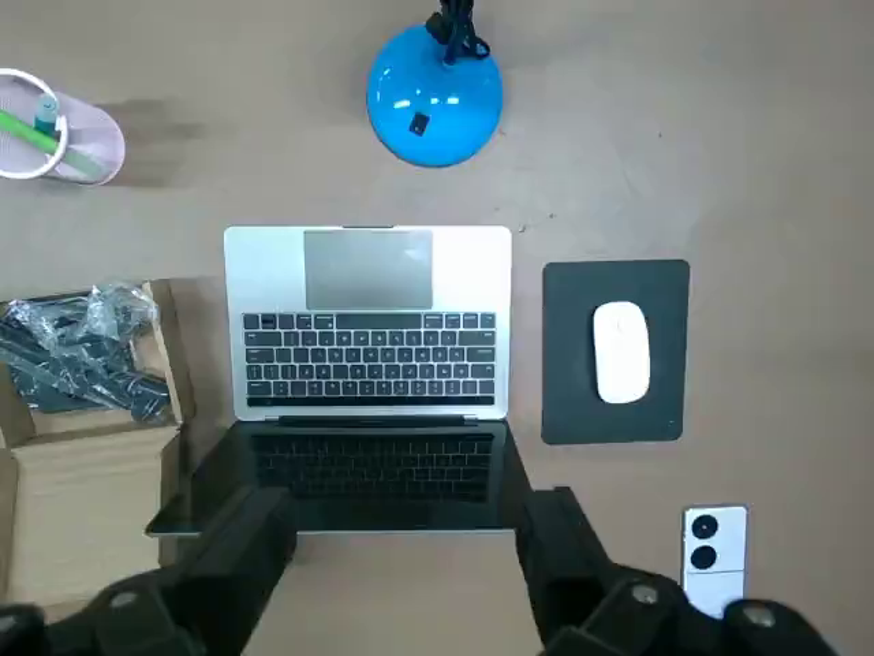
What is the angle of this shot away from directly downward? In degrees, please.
8 degrees

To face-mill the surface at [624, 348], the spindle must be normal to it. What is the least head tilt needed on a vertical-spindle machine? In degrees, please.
2 degrees

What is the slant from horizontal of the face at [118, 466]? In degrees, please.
31 degrees

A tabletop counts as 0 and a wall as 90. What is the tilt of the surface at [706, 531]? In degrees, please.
1 degree

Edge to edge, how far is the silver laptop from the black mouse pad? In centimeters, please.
4 centimetres

